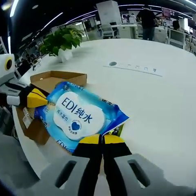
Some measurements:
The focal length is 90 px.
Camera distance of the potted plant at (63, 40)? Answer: around 498 mm
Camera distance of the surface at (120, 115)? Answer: around 127 mm
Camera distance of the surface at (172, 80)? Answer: around 247 mm
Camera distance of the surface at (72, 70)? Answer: around 482 mm
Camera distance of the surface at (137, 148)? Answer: around 160 mm
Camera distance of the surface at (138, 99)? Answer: around 247 mm
